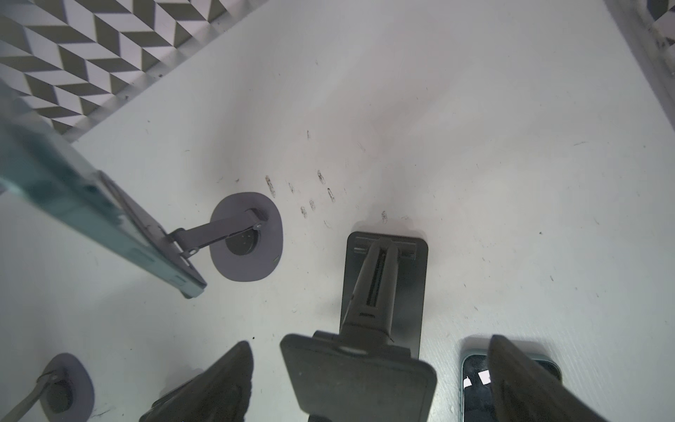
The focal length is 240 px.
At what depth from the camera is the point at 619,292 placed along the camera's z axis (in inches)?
6.88

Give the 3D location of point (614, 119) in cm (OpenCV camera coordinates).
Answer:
(19.3, -7.5, 17.8)

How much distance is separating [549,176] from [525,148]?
0.028 metres

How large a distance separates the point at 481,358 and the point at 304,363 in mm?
150

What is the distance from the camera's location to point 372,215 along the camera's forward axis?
0.209 meters

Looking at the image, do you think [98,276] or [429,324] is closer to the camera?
[429,324]

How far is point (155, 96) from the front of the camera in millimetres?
255

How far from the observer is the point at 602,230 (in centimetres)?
17.8

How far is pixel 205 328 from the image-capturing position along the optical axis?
0.237 m

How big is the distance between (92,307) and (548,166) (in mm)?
476

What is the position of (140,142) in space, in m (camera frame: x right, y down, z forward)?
(-0.243, -0.082, 0.257)

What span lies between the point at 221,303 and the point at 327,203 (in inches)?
5.68

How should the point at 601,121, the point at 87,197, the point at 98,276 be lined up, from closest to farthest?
the point at 87,197 < the point at 601,121 < the point at 98,276

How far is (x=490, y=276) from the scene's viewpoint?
191mm

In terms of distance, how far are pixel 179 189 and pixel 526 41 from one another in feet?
1.138

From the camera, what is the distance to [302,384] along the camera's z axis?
4.36 inches

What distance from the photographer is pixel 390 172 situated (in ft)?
0.679

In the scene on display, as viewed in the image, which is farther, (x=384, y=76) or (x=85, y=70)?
(x=85, y=70)

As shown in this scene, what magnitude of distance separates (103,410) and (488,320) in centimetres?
41.1

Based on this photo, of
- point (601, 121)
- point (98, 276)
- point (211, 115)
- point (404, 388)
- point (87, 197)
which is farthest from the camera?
point (98, 276)

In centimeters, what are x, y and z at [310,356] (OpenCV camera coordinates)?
(-2.2, 5.3, 9.9)

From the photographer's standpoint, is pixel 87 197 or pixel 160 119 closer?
pixel 87 197

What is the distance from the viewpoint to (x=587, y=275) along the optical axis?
17.9 cm
